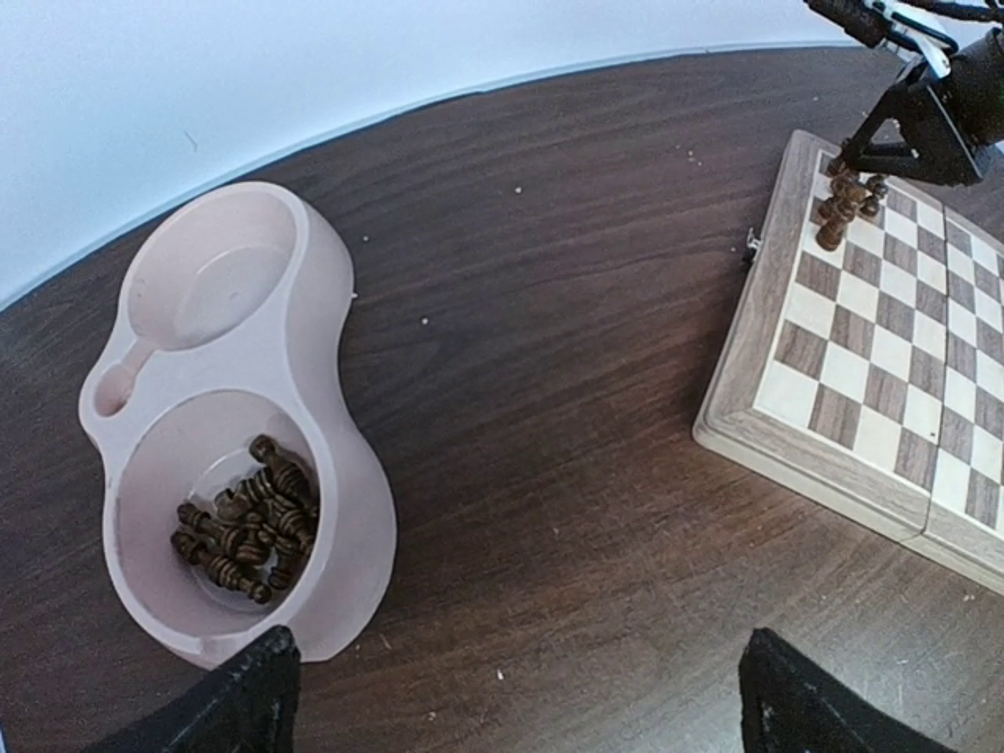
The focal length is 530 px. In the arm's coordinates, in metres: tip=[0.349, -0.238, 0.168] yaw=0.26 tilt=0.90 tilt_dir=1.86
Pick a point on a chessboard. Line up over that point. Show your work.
Chessboard: at (855, 391)
Spot straight below the gripper: (530, 651)
Gap right in the image ~ 0.184 m
Gap up in the image ~ 0.124 m
Image right, in the arm's axes = (cos(yaw), sin(yaw)) = (cos(0.26), sin(0.26)) = (0.966, 0.257)
Image up, in the arm's axes = (-sin(yaw), cos(yaw)) = (-0.257, 0.966)
Move = gap right * image right + gap up * image up = 0.184 * (0.966, 0.257) + 0.124 * (-0.257, 0.966) = (0.146, 0.167) m
Target = tip + move = (0.349, -0.238) + (0.146, 0.167) = (0.495, -0.071) m
Distance to move = sqrt(0.146**2 + 0.167**2) = 0.222 m
Already lined up (within 0.02 m)? 0.222 >= 0.02, so no
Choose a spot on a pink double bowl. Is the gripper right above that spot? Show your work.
Pink double bowl: at (217, 360)
Spot straight below the gripper: (530, 651)
Gap right in the image ~ -0.161 m
Gap up in the image ~ 0.129 m
Image right, in the arm's axes = (cos(yaw), sin(yaw)) = (cos(0.26), sin(0.26)) = (0.966, 0.257)
Image up, in the arm's axes = (-sin(yaw), cos(yaw)) = (-0.257, 0.966)
Move = gap right * image right + gap up * image up = -0.161 * (0.966, 0.257) + 0.129 * (-0.257, 0.966) = (-0.189, 0.083) m
Target = tip + move = (0.349, -0.238) + (-0.189, 0.083) = (0.160, -0.155) m
Distance to move = sqrt((-0.189)**2 + 0.083**2) = 0.206 m
Lined up (within 0.02 m)? 0.206 >= 0.02, so no
